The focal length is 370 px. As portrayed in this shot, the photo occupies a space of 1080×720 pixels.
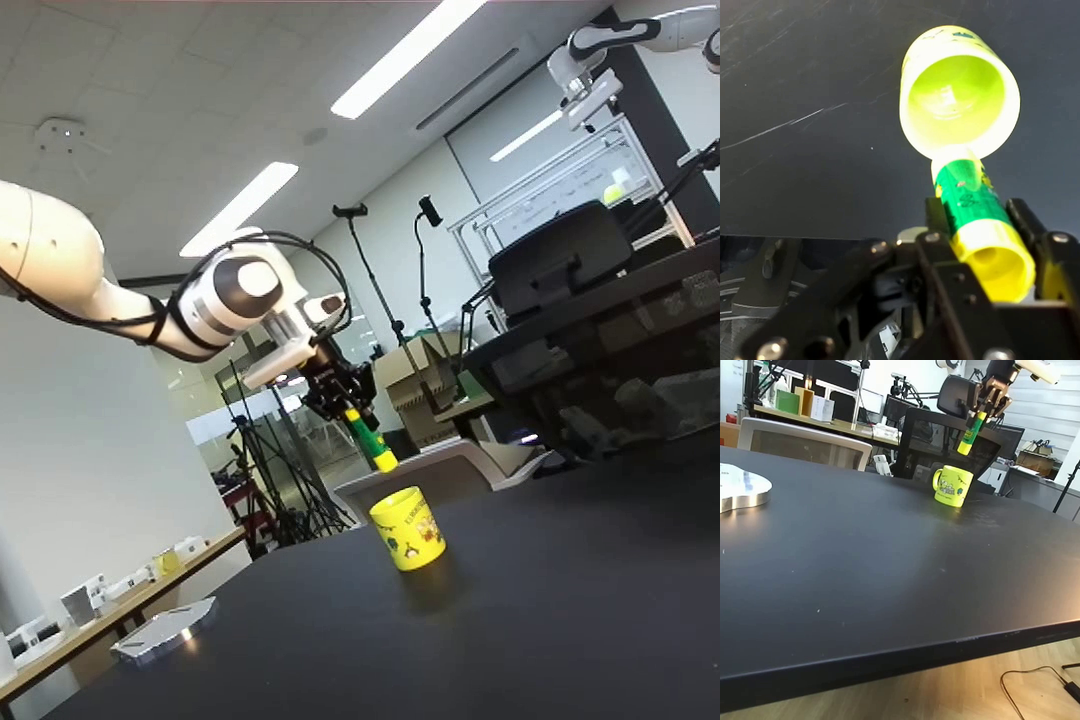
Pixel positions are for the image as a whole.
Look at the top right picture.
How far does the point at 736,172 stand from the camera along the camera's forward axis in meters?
0.41

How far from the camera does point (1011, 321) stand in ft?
0.29

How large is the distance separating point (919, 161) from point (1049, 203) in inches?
6.41

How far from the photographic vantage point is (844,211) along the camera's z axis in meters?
0.43

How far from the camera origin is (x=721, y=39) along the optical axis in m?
0.33

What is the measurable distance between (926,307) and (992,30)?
0.932ft

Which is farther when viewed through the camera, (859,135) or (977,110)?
(859,135)

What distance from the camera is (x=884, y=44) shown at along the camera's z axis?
33.2 cm

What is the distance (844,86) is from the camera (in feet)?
1.16

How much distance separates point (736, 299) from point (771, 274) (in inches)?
2.54

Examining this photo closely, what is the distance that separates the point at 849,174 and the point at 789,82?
0.372 feet

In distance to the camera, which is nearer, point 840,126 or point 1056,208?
point 840,126

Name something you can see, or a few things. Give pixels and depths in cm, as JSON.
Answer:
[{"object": "stick", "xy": [969, 195], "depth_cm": 15.9}]

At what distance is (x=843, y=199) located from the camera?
1.392ft

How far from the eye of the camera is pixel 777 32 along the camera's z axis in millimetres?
329

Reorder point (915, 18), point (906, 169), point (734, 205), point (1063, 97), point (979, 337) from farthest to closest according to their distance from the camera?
1. point (734, 205)
2. point (906, 169)
3. point (1063, 97)
4. point (915, 18)
5. point (979, 337)

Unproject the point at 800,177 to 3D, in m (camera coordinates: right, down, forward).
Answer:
(-0.110, -0.002, 0.409)

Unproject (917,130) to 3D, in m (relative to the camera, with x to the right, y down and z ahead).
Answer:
(0.014, -0.039, 0.287)
